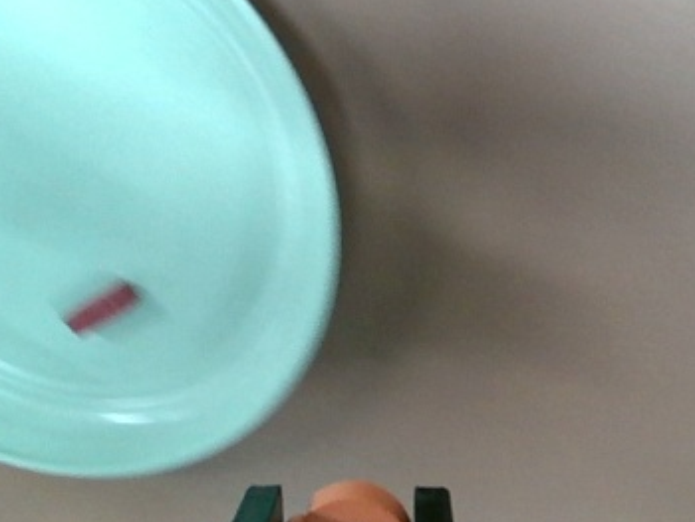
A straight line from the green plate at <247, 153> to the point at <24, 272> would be 9.5 cm long.
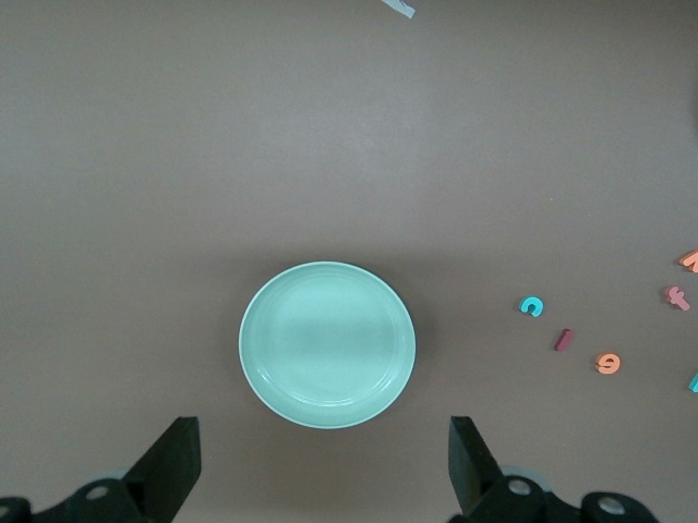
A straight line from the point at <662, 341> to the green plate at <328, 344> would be 39.6 cm long.
